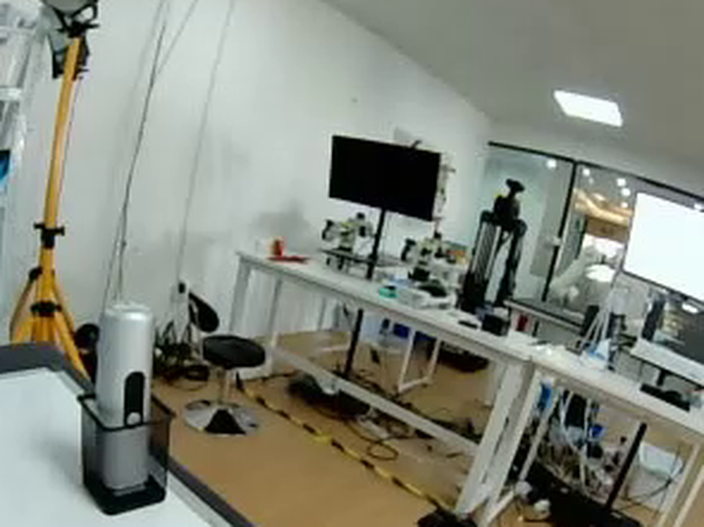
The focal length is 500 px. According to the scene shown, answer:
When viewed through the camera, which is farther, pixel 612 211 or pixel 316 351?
pixel 612 211

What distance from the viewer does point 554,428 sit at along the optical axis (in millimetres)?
2592

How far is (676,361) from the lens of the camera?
168.8 centimetres

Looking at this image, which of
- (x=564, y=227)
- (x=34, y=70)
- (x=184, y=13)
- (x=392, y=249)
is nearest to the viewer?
(x=34, y=70)

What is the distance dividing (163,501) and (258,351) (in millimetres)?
1737

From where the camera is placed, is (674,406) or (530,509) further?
(530,509)

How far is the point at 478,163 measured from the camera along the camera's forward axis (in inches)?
237.06

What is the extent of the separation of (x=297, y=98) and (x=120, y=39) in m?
1.412

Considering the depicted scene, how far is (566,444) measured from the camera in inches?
99.34

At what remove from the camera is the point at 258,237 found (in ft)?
11.316

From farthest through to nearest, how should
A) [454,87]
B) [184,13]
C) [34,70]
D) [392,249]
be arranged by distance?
[454,87] > [392,249] > [184,13] > [34,70]

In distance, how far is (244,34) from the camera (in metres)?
2.992

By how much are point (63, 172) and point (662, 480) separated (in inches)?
141.51

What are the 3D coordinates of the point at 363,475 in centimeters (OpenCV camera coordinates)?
(6.0, 91.5, 204.5)

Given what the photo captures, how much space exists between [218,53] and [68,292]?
1.673 meters

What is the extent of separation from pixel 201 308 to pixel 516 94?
13.331 feet

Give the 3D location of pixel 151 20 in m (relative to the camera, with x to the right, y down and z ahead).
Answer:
(-1.062, -1.436, 2.453)

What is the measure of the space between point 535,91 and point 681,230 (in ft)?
10.565

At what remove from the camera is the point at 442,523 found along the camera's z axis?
1756 millimetres

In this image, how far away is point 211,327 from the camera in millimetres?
2046

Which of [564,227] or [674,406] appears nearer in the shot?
[674,406]

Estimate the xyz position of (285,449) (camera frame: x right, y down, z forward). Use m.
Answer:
(-0.298, 0.827, 2.125)

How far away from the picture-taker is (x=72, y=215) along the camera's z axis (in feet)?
7.636
